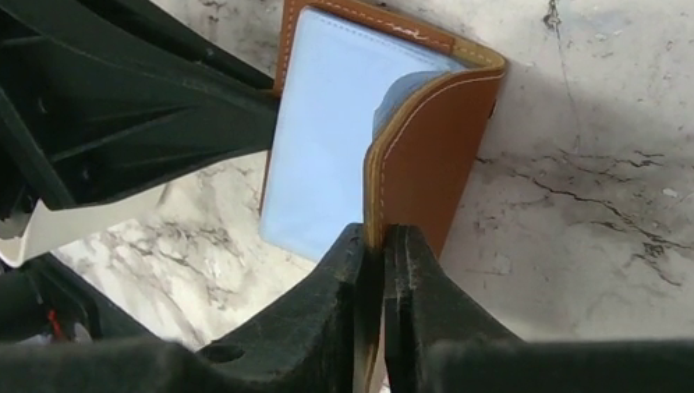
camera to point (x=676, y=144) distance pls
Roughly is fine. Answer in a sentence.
Point (x=676, y=144) lies at roughly 0.15 m from the camera.
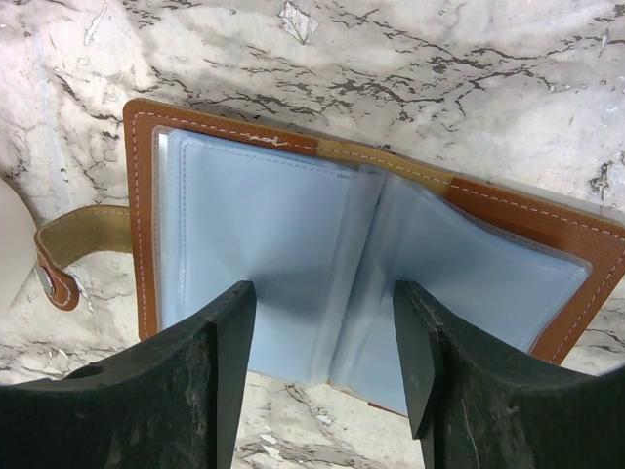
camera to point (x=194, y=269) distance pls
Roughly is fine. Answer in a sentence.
Point (x=194, y=269) lies at roughly 0.16 m from the camera.
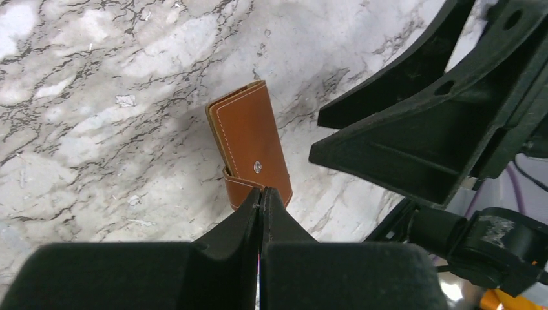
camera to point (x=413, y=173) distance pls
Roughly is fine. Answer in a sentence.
Point (x=413, y=173) lies at roughly 0.16 m from the camera.
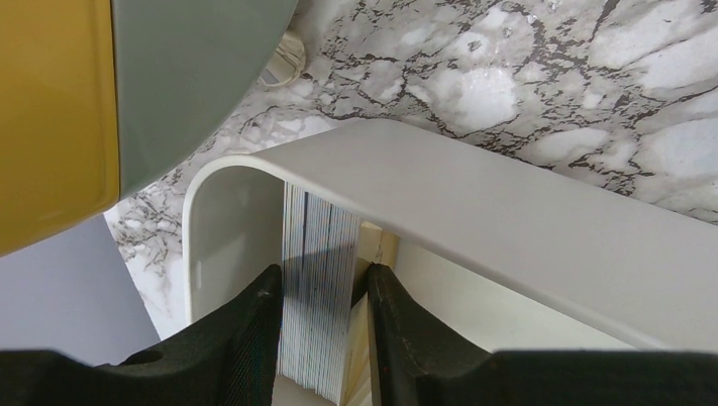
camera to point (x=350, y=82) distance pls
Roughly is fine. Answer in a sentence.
Point (x=350, y=82) lies at roughly 0.18 m from the camera.
